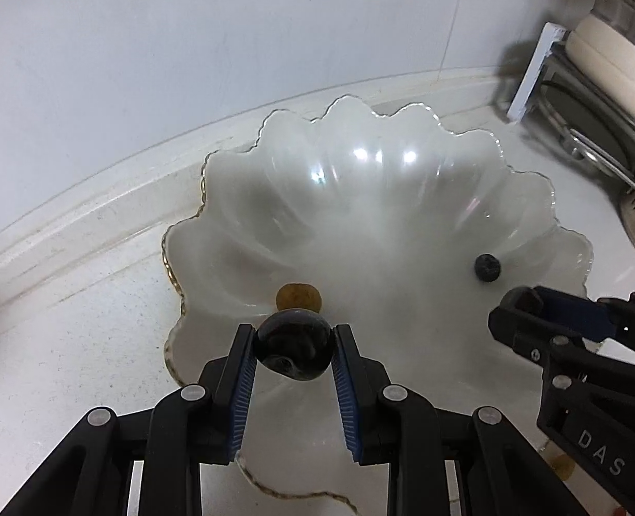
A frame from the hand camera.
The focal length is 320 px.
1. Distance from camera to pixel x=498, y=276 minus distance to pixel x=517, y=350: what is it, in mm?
Looks like 103 millimetres.
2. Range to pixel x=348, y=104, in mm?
Roughly 228 millimetres.
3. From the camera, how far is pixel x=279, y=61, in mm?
Estimated at 205 millimetres.
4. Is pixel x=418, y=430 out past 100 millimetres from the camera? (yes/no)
no
